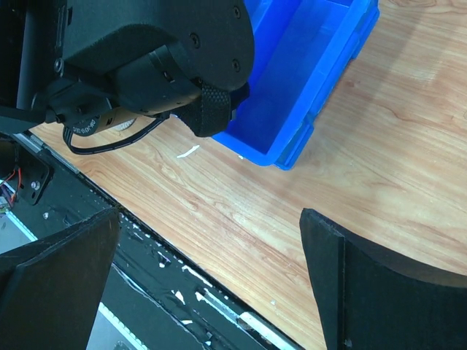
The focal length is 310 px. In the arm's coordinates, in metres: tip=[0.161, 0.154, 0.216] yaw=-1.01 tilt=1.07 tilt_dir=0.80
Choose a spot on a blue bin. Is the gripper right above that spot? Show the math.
Blue bin: pixel (311, 32)
Going straight down, the gripper lands at: (291, 218)
Error right in the image ≈ 0.030 m
Error up in the image ≈ 0.204 m
Image right, in the arm's axes = (cos(yaw), sin(yaw)) = (cos(-1.01), sin(-1.01)) = (0.532, -0.847)
Image up, in the arm's axes = (-sin(yaw), cos(yaw)) = (0.847, 0.532)
Move = error right × image right + error up × image up = 0.030 × (0.532, -0.847) + 0.204 × (0.847, 0.532) = (0.189, 0.083) m
Target = tip + move = (0.161, 0.154) + (0.189, 0.083) = (0.350, 0.237) m
Distance to move = √(0.189² + 0.083²) = 0.206 m
Lined up (within 0.02 m)? 0.206 ≥ 0.02, so no
